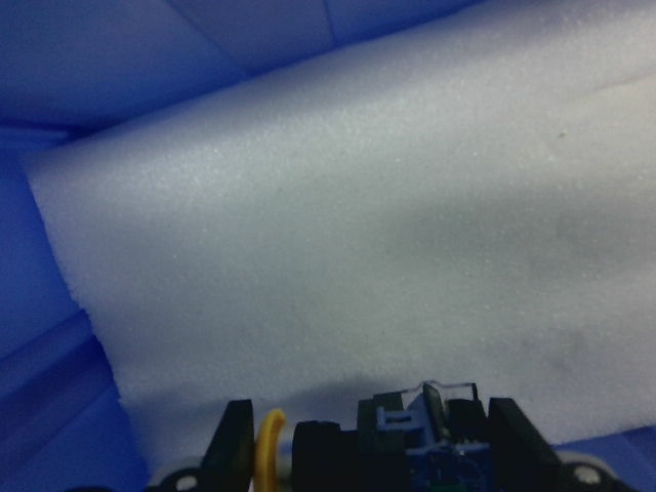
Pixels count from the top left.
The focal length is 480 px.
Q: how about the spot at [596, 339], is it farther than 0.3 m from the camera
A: no
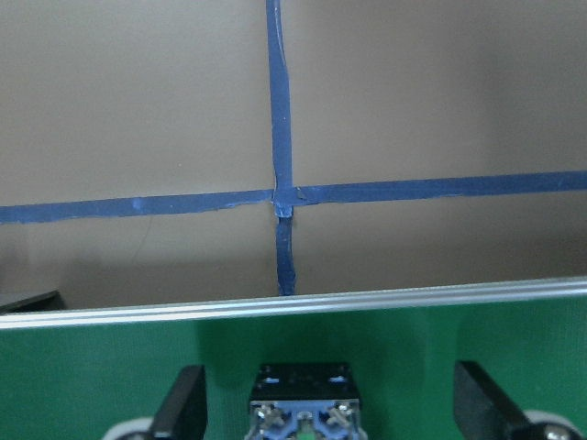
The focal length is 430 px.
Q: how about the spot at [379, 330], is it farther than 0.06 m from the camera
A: yes
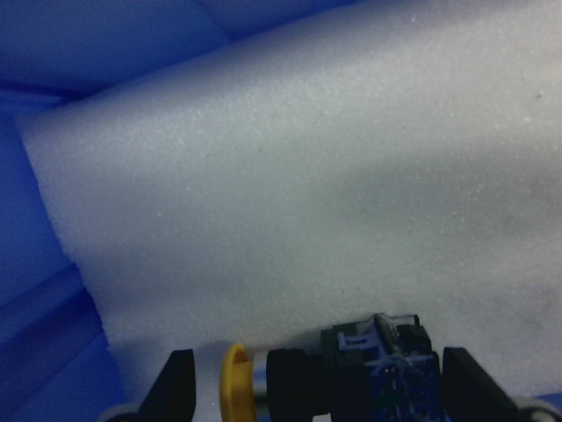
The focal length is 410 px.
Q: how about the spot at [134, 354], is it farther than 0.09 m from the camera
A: yes
